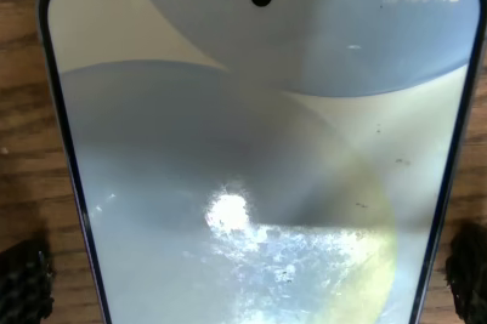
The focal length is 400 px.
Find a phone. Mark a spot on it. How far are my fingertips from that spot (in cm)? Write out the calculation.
Where the fingertips would meet: at (236, 260), depth ≈ 9.5 cm
Phone: at (265, 78), depth ≈ 6.9 cm
Forward = object depth - fingertip depth = 6.9 - 9.5 = -2.6 cm
Right of the fingertips ≈ 0.5 cm
Down from the fingertips ≈ -4.1 cm
Total distance = √(forward² + right² + down²) = √((-2.6)² + 0.5² + (-4.1)²) = 4.9 cm
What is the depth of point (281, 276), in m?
0.088
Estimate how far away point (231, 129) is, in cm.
7.3
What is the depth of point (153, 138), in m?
0.074
